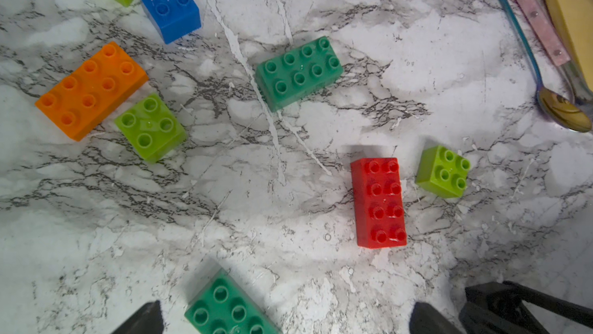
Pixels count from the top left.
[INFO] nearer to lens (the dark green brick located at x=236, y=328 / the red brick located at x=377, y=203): dark green brick
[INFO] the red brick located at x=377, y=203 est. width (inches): 1.4
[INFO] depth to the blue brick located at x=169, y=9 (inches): 7.3
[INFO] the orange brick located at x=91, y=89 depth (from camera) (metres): 0.180
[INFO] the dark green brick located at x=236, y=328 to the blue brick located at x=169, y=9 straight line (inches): 7.9
